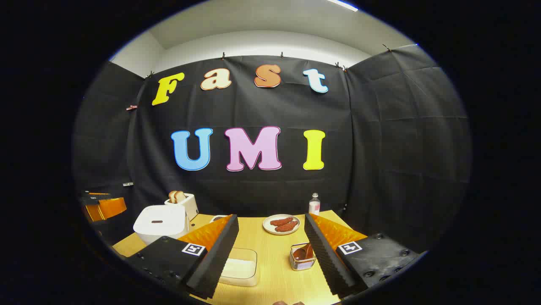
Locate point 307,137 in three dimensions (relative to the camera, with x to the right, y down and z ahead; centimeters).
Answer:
(24.5, -14.7, 90.0)

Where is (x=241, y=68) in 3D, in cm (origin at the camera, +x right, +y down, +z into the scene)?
(-22.7, -75.0, 80.9)

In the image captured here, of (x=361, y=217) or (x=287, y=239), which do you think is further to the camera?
(x=361, y=217)

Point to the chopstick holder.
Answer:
[302,257]

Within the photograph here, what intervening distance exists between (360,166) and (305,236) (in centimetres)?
71.8

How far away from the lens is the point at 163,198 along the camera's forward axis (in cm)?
72.6

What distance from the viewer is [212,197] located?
0.835 metres

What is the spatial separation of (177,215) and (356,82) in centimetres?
158.0

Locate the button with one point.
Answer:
(157, 221)

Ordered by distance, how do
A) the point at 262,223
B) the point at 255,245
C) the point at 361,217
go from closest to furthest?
the point at 255,245 < the point at 262,223 < the point at 361,217

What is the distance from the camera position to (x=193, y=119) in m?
0.778

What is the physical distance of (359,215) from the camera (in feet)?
2.631

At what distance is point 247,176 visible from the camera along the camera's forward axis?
0.856m

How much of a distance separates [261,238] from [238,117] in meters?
0.803

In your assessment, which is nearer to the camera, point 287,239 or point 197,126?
point 287,239

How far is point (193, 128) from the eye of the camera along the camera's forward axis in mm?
783

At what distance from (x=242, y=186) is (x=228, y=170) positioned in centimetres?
14.3

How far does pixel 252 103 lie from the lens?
83.9 cm

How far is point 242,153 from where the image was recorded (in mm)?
845
